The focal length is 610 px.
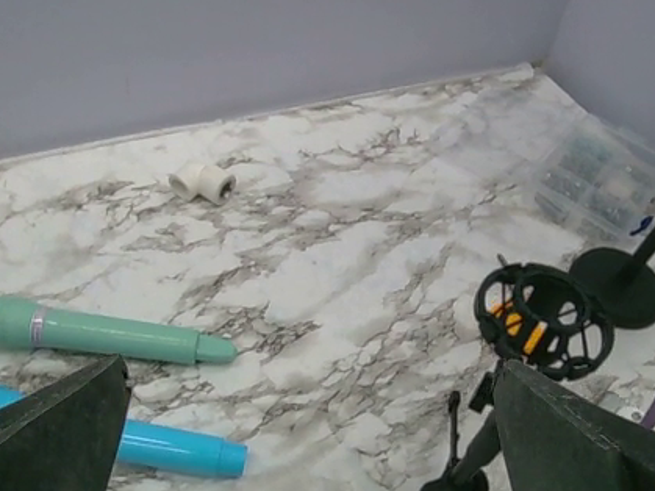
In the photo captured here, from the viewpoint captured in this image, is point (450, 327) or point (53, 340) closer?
point (53, 340)

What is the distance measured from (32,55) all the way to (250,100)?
0.870 ft

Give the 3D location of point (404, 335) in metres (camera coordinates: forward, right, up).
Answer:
(0.609, 0.077, -0.091)

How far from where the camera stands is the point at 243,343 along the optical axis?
57.9 cm

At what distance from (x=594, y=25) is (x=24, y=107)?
79.6 cm

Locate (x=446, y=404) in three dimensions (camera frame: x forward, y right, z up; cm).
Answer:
(56.2, 11.1, -14.9)

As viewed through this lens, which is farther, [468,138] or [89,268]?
[468,138]

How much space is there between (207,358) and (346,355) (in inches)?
5.21

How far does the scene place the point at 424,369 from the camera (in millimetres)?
585

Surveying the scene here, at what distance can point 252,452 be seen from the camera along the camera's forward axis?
1.661 ft

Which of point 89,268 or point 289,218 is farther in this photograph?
point 289,218

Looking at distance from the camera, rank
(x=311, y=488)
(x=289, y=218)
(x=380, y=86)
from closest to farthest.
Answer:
(x=311, y=488) < (x=289, y=218) < (x=380, y=86)

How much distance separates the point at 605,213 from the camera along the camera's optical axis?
2.474 ft

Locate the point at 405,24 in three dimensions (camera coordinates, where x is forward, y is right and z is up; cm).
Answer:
(84.5, 10.5, 29.5)

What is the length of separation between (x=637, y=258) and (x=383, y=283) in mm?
275

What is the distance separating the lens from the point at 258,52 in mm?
769

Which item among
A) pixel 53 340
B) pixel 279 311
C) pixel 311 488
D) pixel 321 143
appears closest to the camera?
pixel 311 488

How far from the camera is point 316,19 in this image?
30.53 inches

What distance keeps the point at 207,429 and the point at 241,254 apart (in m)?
0.203

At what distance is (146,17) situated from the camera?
674mm

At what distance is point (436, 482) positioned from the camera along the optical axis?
45.3 cm

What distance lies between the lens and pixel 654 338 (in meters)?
0.651

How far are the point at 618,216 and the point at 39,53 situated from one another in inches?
26.76
